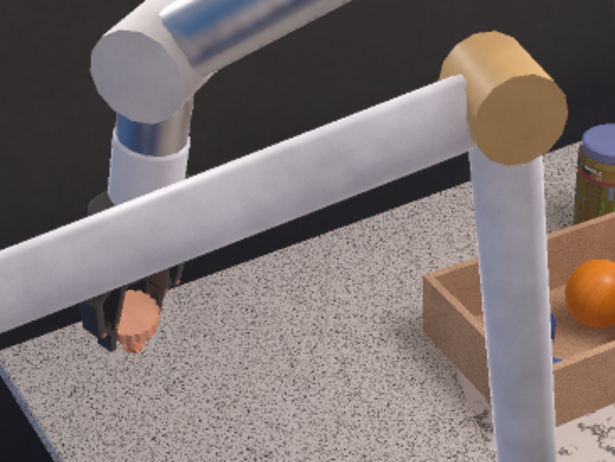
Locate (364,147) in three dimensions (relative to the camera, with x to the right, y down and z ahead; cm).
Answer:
(3.0, -4.4, 63.5)

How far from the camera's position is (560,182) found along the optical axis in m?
1.558

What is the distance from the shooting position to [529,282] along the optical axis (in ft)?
2.292

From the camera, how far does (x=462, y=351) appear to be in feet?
4.026

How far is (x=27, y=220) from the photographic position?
4.613 ft

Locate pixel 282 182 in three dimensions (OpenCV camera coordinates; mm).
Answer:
(-13, -25, 636)

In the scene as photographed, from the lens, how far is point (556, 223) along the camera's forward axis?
1476 mm

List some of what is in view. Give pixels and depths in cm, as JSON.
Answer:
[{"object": "bolt", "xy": [137, 321], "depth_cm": 102.5}]

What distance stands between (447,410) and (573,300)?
0.622ft

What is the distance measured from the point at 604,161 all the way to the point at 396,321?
30.3cm

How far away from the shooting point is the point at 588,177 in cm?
138.1

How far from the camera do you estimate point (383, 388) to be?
1.231 m

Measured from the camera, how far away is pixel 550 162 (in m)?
1.604
